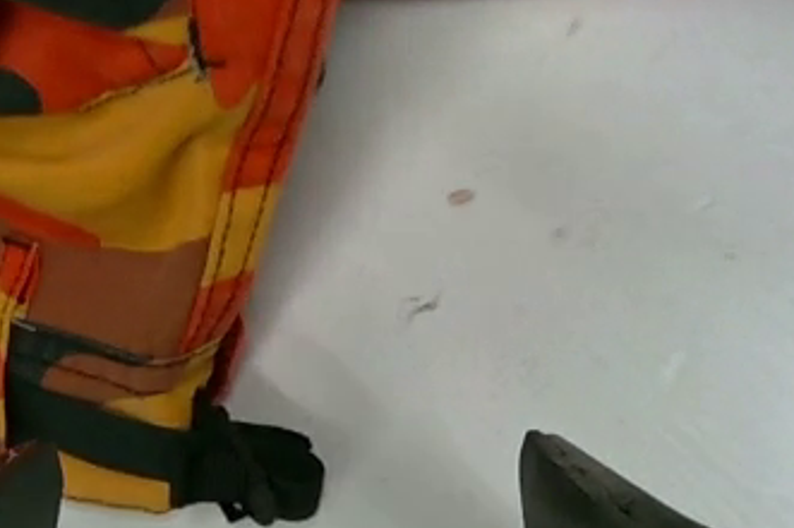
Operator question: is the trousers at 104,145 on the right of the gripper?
No.
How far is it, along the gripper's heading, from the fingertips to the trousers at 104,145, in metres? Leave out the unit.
0.059
